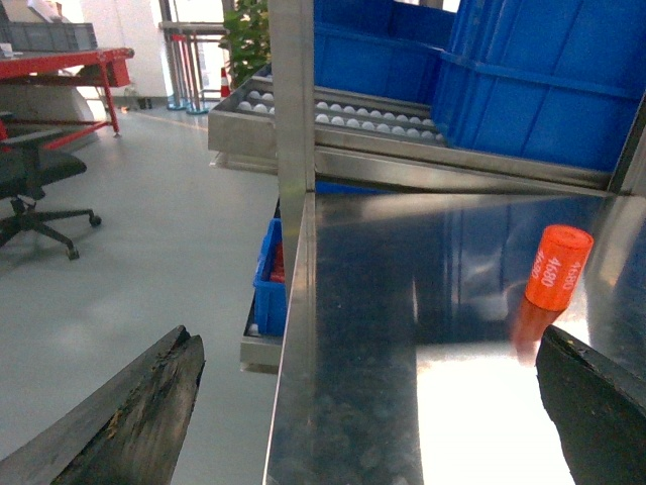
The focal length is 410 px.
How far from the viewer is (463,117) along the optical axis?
0.810m

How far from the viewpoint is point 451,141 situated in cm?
85.9

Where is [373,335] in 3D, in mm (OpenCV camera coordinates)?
(48, 85, 412)

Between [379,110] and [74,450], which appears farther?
[379,110]

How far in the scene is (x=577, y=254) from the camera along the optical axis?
16.22 inches

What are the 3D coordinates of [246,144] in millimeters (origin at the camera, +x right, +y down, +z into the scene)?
(-148, -199, 757)

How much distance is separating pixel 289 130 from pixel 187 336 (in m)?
0.638

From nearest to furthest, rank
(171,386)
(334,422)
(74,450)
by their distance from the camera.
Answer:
(74,450) < (171,386) < (334,422)

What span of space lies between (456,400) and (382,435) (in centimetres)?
7.6

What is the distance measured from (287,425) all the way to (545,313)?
310 mm

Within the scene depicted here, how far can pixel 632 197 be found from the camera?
0.743m

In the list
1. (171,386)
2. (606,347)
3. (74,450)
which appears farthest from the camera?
(606,347)

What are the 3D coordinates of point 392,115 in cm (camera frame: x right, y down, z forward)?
(18.1, -37.6, 111.4)

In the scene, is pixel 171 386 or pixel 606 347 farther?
pixel 606 347

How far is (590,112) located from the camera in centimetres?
76.9

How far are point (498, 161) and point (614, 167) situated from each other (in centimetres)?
25.6

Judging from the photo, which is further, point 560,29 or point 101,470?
point 560,29

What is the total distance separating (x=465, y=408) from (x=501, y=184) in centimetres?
54.2

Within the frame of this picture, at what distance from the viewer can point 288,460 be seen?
28.9 centimetres

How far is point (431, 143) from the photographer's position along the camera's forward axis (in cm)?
92.8

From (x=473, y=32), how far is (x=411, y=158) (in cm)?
29.4

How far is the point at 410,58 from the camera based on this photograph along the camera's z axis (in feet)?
3.862

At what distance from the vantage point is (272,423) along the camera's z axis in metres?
0.314
